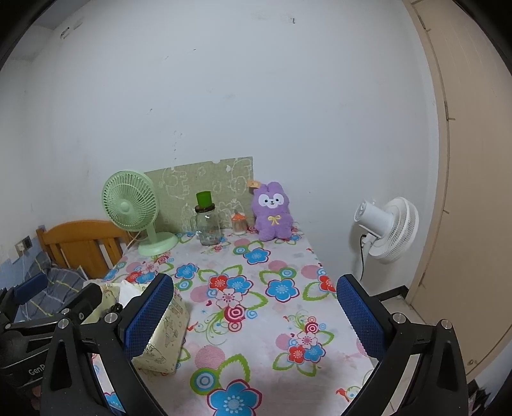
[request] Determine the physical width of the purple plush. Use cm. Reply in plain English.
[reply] In reality, the purple plush is 12.2cm wide.
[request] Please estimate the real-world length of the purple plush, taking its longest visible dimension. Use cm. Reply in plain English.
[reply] Tip to tip, the purple plush measures about 20.8cm.
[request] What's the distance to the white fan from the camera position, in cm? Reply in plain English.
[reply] The white fan lies at roughly 64.6cm from the camera.
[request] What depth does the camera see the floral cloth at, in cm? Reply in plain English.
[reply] Looking through the camera, the floral cloth is about 31.5cm away.
